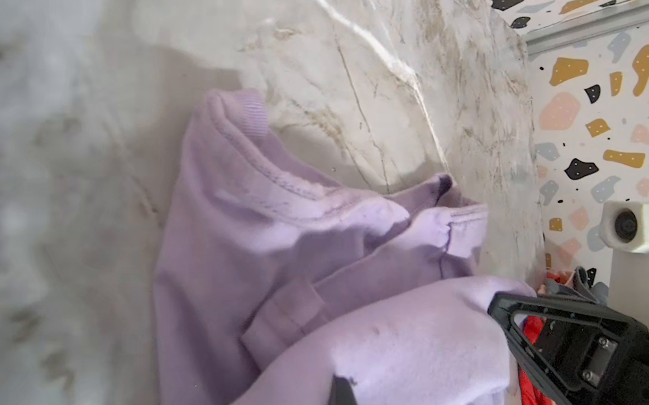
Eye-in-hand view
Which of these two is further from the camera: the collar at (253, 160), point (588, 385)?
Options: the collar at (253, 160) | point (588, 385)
point (588, 385)
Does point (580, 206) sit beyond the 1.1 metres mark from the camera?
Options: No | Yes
No
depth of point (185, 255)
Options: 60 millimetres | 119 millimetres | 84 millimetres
119 millimetres
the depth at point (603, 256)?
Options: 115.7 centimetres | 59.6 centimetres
59.6 centimetres
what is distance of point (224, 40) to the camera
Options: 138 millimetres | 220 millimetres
138 millimetres
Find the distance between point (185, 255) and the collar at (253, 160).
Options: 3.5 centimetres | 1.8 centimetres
3.5 centimetres
